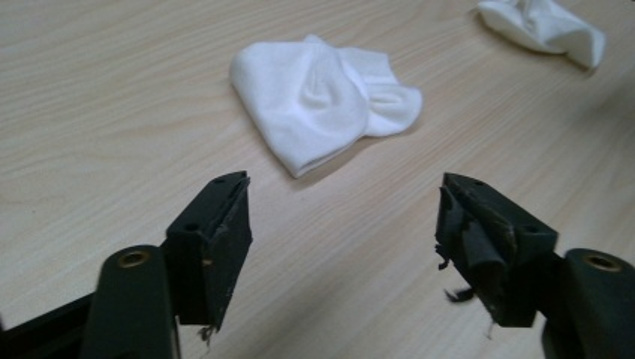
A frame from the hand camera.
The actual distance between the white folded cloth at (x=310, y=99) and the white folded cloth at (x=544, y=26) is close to 212 millimetres.
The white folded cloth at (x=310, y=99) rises 18 millimetres from the table.
